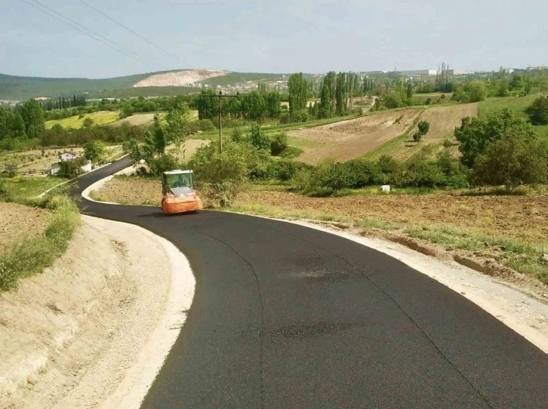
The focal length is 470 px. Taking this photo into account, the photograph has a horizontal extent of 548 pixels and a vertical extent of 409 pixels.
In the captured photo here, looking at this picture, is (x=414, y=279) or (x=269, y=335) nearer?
(x=269, y=335)

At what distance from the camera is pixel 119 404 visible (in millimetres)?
5176

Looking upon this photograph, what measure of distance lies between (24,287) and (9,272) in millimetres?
387

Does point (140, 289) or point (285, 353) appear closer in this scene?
point (285, 353)

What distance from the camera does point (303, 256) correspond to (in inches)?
479

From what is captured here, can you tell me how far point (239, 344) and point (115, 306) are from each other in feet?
11.9

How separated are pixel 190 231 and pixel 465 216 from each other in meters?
16.3

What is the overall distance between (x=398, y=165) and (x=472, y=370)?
4965cm

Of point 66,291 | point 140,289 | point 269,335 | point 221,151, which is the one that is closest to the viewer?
point 269,335

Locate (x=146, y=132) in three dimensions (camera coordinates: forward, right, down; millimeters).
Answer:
(78375, -21199, -12015)

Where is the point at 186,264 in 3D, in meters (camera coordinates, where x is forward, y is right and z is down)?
(12.27, -2.27, 1.57)

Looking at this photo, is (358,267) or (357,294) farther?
(358,267)

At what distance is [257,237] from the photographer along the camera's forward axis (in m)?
15.7

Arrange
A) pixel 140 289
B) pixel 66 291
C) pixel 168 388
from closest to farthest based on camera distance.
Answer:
pixel 168 388 → pixel 66 291 → pixel 140 289

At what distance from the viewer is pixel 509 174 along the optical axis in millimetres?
39281

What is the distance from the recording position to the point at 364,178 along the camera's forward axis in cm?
5062

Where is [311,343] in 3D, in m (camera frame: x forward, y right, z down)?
(6.39, 0.51, 1.89)

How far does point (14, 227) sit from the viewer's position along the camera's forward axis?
46.1 ft

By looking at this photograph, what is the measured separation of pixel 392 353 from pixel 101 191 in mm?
54863

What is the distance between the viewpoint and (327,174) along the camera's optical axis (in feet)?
164

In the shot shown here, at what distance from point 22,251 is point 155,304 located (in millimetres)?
2612

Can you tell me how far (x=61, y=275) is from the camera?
879 centimetres

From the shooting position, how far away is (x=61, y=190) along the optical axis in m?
22.5
